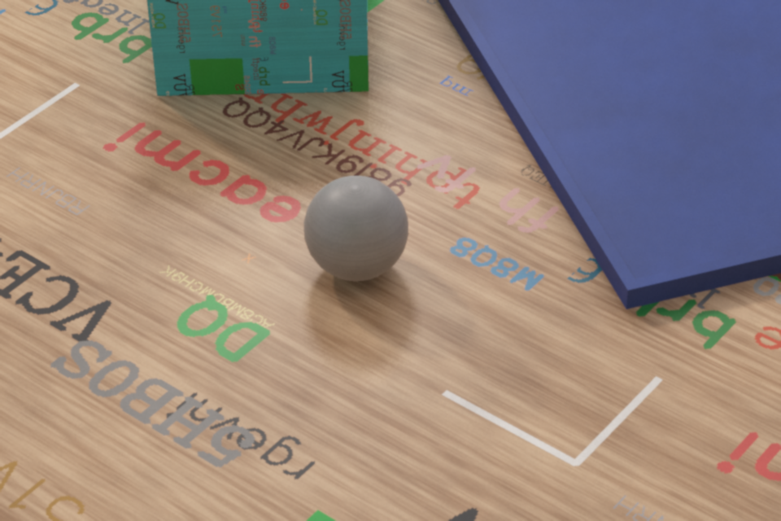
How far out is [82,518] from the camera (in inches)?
29.90

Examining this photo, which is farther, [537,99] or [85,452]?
[537,99]

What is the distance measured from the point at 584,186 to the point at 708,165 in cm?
5.6

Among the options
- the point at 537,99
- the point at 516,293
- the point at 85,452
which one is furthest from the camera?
the point at 537,99

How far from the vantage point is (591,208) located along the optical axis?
34.33 inches

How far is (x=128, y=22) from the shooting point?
3.272 ft

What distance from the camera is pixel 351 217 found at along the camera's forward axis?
82.6 centimetres

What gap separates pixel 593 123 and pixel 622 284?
115 millimetres

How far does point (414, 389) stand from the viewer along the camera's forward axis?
31.79 inches

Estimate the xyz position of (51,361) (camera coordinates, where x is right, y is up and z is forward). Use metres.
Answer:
(-0.134, -0.040, 0.822)

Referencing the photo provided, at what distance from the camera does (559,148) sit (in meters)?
0.915

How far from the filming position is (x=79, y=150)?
92.3 cm

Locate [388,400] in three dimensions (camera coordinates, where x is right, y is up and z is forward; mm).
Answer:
(-1, -54, 803)

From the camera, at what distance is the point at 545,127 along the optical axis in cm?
92.6

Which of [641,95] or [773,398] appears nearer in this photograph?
[773,398]

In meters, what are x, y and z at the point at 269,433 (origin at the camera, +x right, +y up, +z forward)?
(-0.046, -0.066, 0.790)

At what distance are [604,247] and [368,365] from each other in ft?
0.370

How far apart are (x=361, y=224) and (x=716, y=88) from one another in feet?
0.689

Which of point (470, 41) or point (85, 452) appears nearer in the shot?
point (85, 452)

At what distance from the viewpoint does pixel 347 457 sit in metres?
0.781

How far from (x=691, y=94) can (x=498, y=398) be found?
21.2 cm

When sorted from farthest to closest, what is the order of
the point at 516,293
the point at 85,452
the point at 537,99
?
the point at 537,99, the point at 516,293, the point at 85,452

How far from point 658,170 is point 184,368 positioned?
22.9 cm
